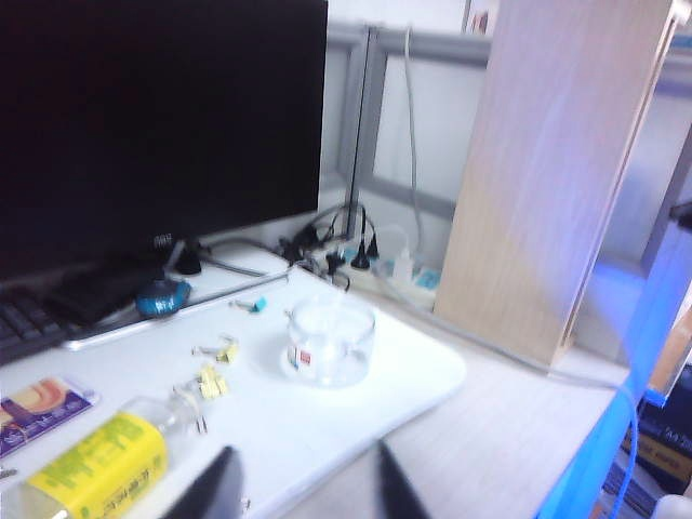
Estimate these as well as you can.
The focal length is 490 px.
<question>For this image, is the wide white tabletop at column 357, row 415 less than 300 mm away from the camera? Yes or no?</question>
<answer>No</answer>
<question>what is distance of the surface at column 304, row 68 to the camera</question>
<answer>About 699 mm</answer>
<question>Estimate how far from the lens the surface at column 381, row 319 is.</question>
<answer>About 691 mm</answer>
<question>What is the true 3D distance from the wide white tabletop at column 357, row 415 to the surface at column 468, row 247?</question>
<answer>About 341 mm</answer>
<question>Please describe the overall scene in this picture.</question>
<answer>A desk holds a large black monitor, with a keyboard partly visible in front of it and a power strip and tangled cables behind. On the white surface are a clear round container, some small binder clips, a bottle with a yellow label and a colourful card. A tall light wood panel or box stands on the right, and two blurry dark gripper tips show at the bottom edge.</answer>
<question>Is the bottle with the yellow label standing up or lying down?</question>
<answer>The bottle is lying on its side.</answer>
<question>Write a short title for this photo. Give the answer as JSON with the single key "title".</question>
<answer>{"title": "Cluttered Desk Beside a Monitor"}</answer>
